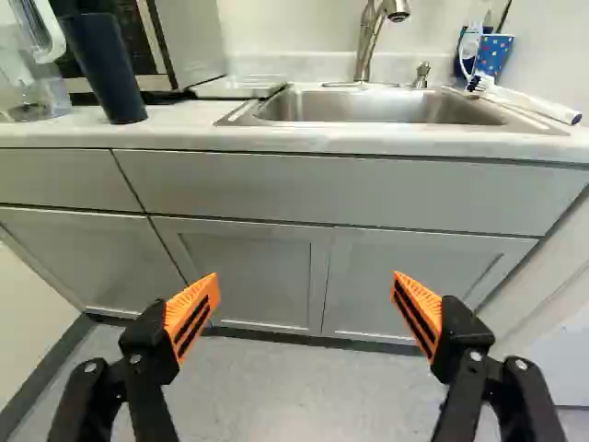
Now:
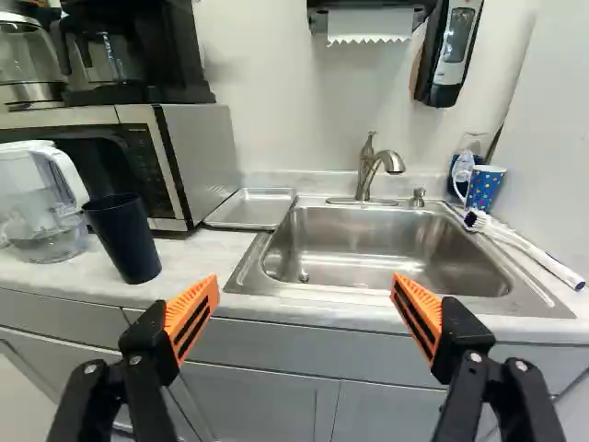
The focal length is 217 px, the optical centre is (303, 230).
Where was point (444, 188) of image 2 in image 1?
[450, 71]
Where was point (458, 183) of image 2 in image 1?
[465, 61]
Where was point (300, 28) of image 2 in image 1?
out of view
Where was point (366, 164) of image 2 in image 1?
[367, 30]
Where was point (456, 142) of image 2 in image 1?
[465, 11]
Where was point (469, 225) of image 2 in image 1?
[472, 88]
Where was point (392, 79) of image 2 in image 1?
out of view
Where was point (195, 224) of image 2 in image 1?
[181, 88]
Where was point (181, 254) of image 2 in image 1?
[168, 114]
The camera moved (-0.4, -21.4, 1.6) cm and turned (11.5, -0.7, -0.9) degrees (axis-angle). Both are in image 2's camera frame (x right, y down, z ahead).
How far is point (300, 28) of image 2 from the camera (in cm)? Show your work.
In image 1: out of view, so can't triangulate
Depth by eye ~ 61.4 cm
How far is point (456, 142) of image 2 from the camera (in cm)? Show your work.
In image 1: (465, 11)
Lens distortion: too large to triangulate
Depth by eye ~ 71.4 cm
